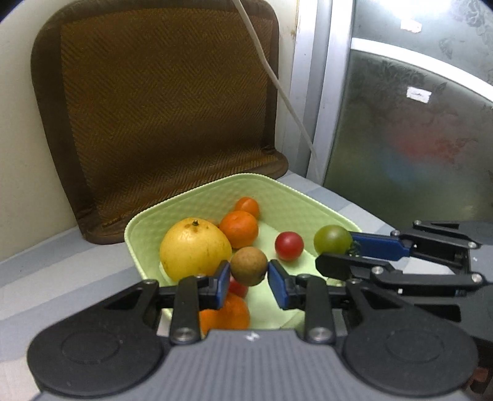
After mirroring the image horizontally, which of the two has the smaller x coordinate, the red fruit located at (x=288, y=245) or the yellow fruit located at (x=194, y=247)?
the red fruit
In pixel coordinates, is x of the red fruit located at (x=288, y=245) minus x of the yellow fruit located at (x=194, y=247) positive or negative?
positive
